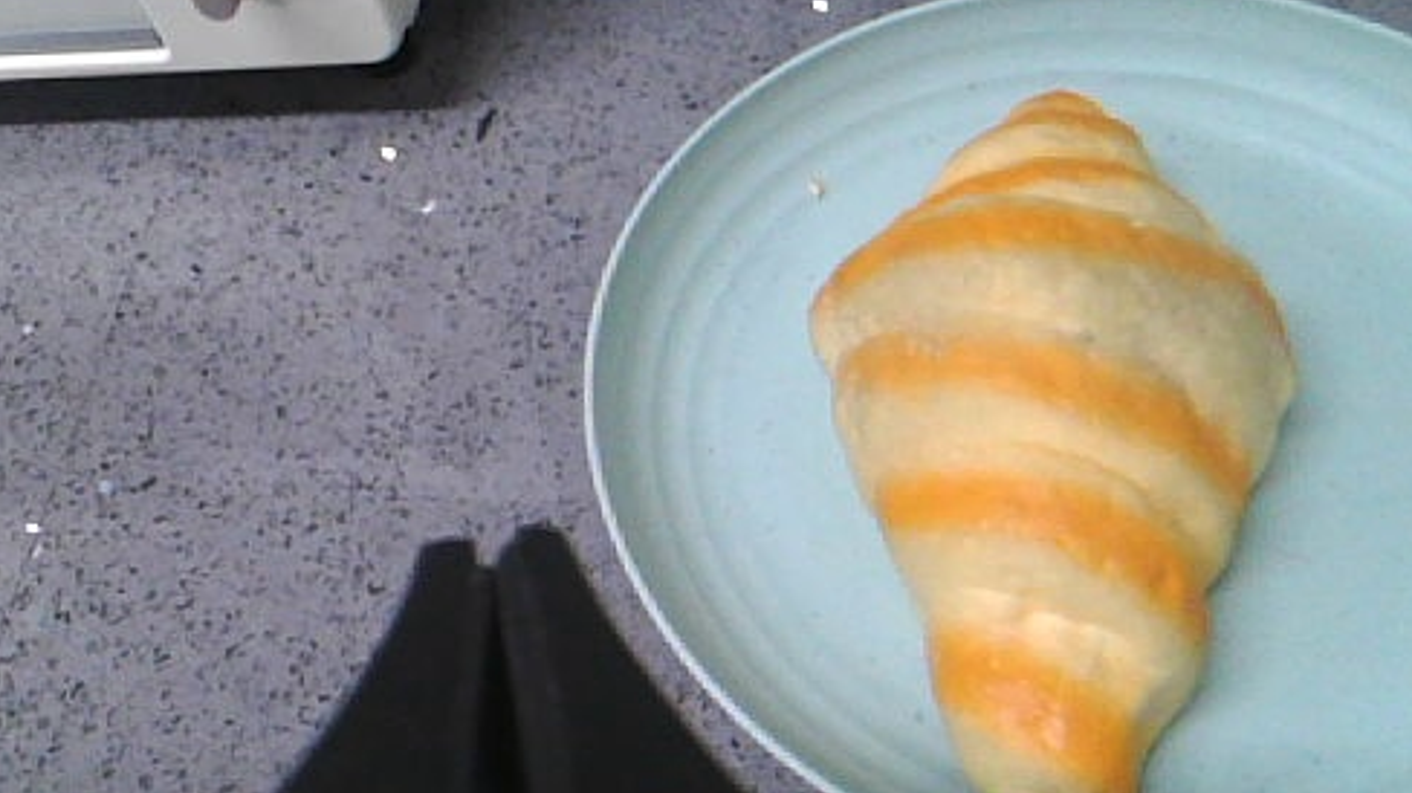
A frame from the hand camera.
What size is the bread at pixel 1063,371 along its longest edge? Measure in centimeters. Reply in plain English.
The actual length of the bread at pixel 1063,371 is close to 11.5 centimeters.
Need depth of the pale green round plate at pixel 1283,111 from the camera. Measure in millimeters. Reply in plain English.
The distance between the lens and the pale green round plate at pixel 1283,111 is 312 millimeters.
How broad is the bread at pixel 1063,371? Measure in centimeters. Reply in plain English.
Measured across, the bread at pixel 1063,371 comes to 7.6 centimeters.
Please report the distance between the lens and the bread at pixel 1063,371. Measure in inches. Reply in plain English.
From the viewpoint of this photo, the bread at pixel 1063,371 is 9.6 inches away.
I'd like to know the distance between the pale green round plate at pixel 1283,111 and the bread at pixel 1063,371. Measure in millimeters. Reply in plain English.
The direct distance between the pale green round plate at pixel 1283,111 and the bread at pixel 1063,371 works out to 113 millimeters.
